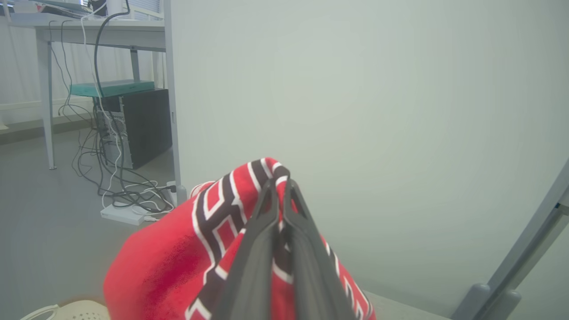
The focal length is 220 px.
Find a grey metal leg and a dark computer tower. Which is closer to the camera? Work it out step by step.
Grey metal leg: at (46, 69), depth ≈ 104.9 cm
Dark computer tower: at (139, 109), depth ≈ 136.3 cm
Comparison: 104.9 < 136.3
Answer: grey metal leg
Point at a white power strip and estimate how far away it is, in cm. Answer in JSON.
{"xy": [121, 214], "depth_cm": 95.6}
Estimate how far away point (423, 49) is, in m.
0.419
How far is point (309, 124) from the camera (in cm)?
55.4
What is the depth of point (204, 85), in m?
0.622
